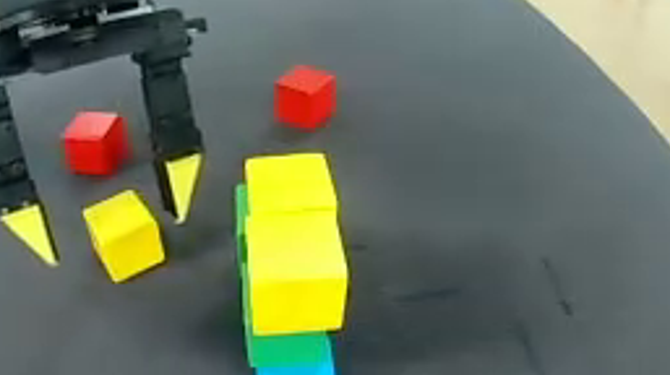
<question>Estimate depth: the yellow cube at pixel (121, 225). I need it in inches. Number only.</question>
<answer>10.6</answer>
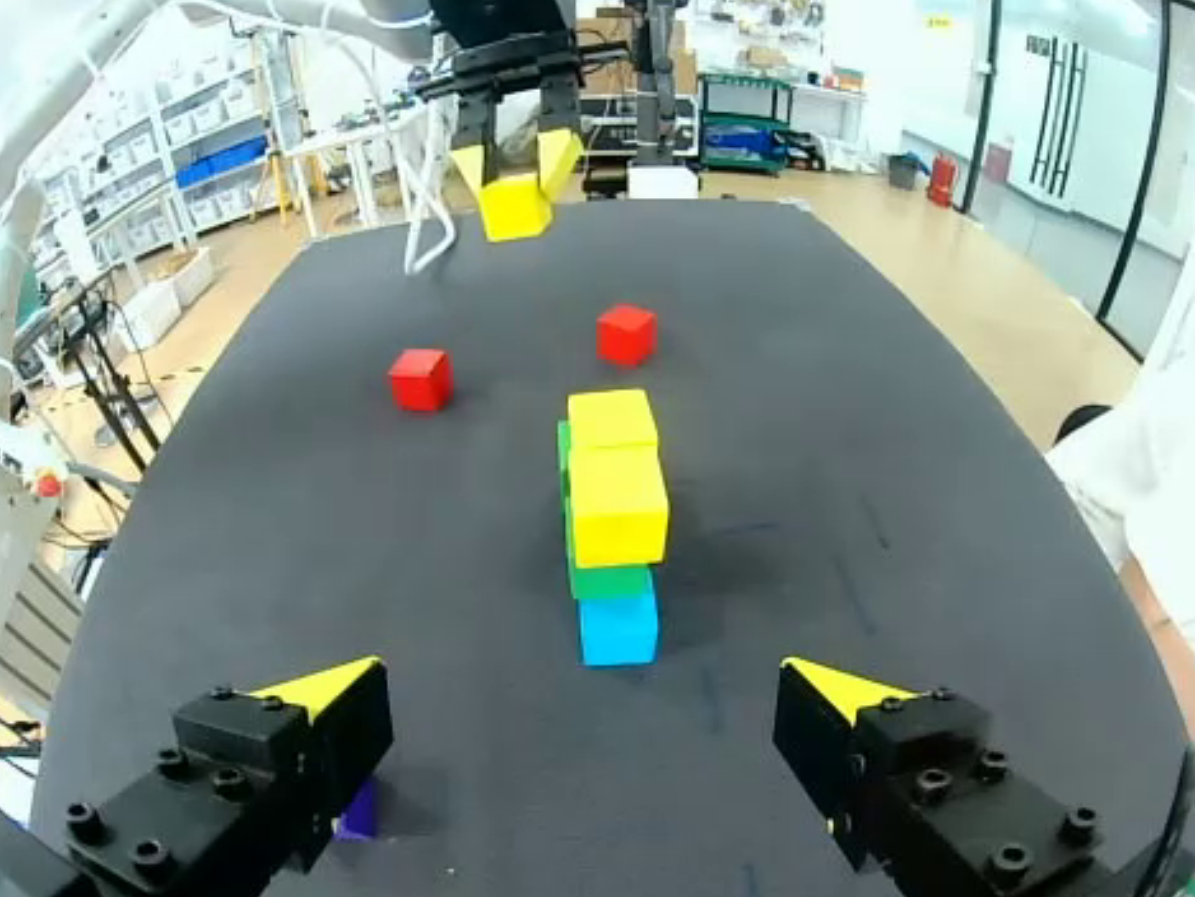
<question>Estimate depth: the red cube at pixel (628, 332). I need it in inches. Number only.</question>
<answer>13.9</answer>
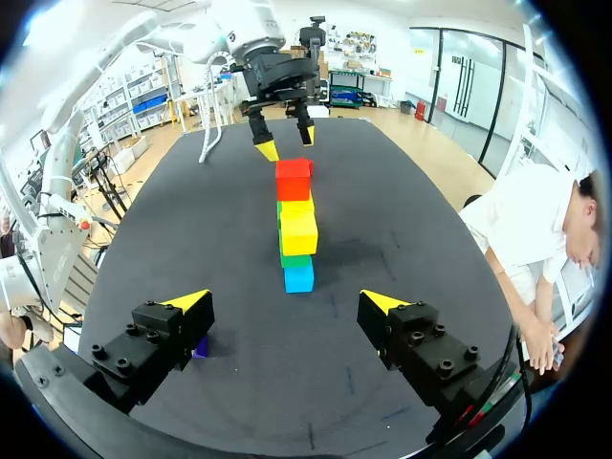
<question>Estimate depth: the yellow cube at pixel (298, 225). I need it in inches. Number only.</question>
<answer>6.9</answer>
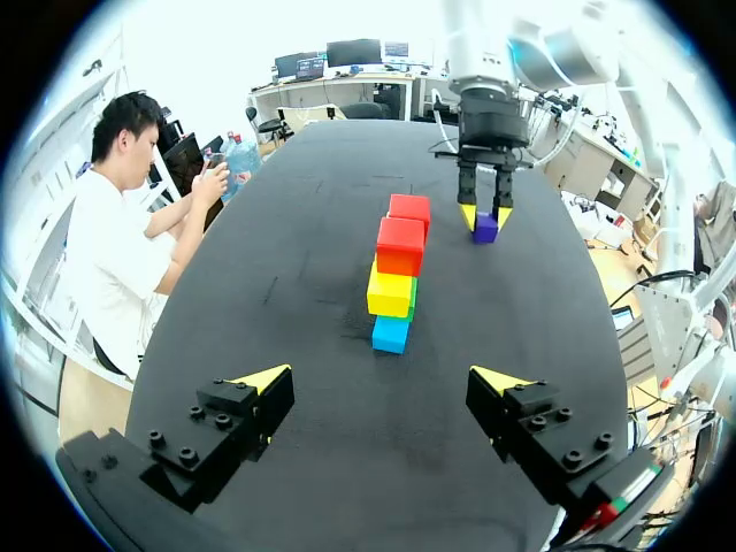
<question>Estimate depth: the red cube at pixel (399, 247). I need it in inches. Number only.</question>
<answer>6.2</answer>
